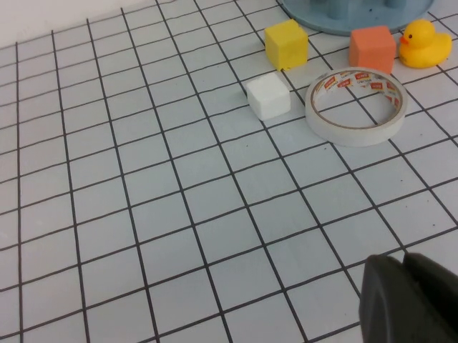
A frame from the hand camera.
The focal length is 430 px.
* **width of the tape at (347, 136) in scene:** 3 in
